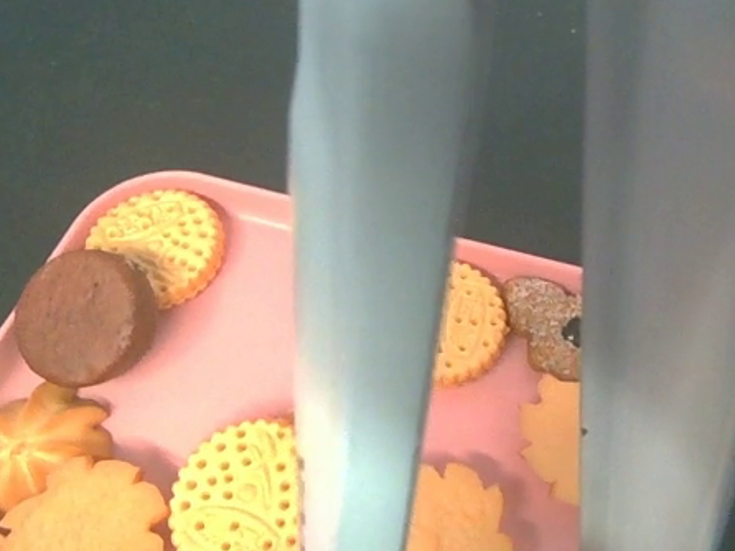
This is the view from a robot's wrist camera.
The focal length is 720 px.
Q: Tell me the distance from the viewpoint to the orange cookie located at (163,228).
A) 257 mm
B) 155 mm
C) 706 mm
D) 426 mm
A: A
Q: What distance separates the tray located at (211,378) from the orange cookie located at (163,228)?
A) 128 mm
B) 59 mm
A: B
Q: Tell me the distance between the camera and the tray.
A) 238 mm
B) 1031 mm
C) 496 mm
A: A
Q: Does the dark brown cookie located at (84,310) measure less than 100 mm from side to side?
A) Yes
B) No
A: A
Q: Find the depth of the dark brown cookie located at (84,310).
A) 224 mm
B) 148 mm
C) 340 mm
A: A
